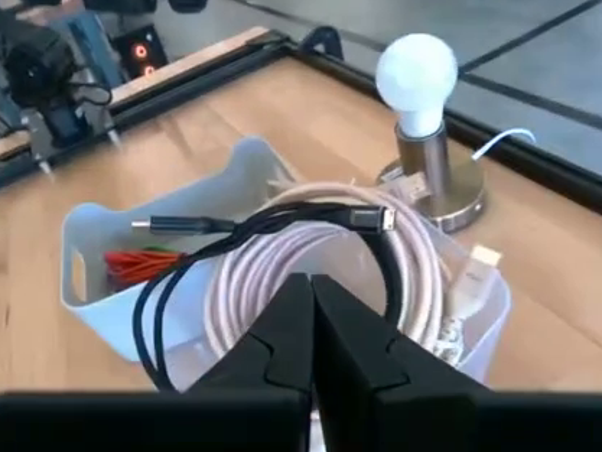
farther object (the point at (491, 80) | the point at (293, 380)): point at (491, 80)
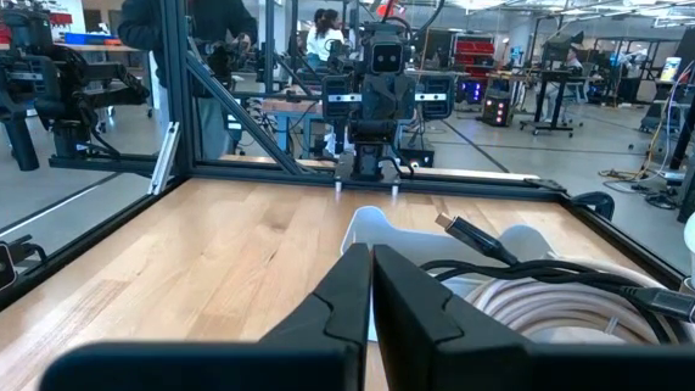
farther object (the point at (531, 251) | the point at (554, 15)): point at (554, 15)
